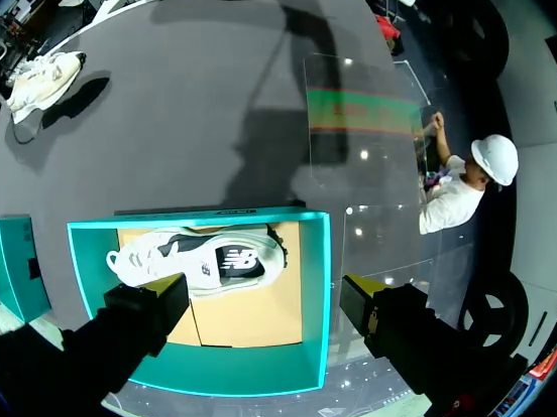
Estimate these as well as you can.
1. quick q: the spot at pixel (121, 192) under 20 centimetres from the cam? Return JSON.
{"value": false}
